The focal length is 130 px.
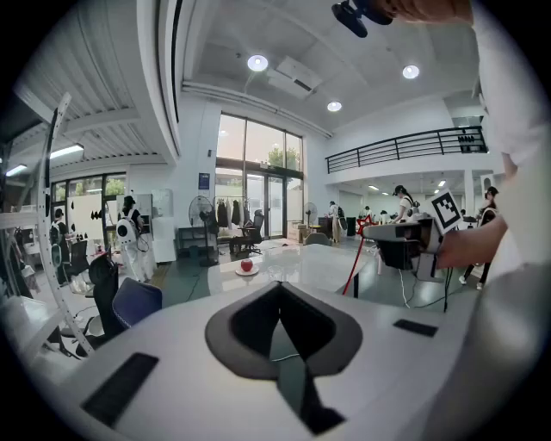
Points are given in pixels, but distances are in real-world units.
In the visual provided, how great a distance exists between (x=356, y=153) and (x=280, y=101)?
11.569 feet

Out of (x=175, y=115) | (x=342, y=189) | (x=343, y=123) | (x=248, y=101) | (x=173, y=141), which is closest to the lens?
(x=175, y=115)

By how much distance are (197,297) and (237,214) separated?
244.6cm

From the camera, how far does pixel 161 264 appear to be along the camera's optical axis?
7.413ft

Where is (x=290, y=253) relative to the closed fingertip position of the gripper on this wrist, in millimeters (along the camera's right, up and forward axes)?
(109, -247, 1041)

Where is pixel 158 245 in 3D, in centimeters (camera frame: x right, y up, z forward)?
(-264.4, -54.7, 227.9)

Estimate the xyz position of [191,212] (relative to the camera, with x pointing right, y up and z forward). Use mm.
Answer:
(-2237, 214, 3023)

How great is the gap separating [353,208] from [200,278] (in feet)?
25.327

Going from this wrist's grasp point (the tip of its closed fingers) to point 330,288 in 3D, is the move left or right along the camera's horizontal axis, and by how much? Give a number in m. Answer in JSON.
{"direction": "right", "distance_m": 0.258}

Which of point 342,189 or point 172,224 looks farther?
point 342,189

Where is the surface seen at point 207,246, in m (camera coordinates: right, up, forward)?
(-1.534, -0.572, 2.600)

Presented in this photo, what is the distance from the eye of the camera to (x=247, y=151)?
3.985 metres

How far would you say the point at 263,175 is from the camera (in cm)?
438.1

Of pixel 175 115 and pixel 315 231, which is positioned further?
pixel 315 231

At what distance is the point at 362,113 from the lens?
3616mm

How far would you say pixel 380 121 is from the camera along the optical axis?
10.833 feet

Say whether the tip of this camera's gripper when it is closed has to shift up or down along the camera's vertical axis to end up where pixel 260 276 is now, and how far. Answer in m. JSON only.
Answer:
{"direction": "down", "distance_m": 0.284}

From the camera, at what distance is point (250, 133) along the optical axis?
3980 millimetres

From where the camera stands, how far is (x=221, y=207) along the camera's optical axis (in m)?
3.415

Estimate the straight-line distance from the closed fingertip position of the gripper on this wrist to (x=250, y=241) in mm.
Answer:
3070

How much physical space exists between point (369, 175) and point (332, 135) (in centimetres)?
266.3

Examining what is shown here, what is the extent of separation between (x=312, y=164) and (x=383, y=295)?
16.759ft

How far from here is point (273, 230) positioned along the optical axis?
4.770m

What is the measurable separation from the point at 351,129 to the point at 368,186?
2582 mm

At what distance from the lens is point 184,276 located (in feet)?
6.312

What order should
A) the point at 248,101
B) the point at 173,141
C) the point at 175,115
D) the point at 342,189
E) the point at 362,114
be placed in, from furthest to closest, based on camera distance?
the point at 342,189 → the point at 362,114 → the point at 248,101 → the point at 173,141 → the point at 175,115
